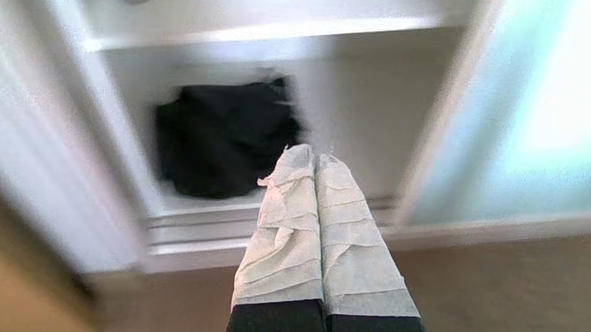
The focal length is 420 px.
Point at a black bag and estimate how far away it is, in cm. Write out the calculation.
Position in the image: (227, 127)
Endpoints: (157, 146), (299, 133)
Size in the image = √((299 - 157)² + (146 - 133)²) = 143 px
Real size ≈ 33.1 cm
Depth = focal length × real size / size in the image = 420 × 33.1 / 143 = 97.2 cm
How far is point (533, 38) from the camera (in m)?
0.54
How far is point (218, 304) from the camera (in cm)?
88.8
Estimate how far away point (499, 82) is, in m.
0.59
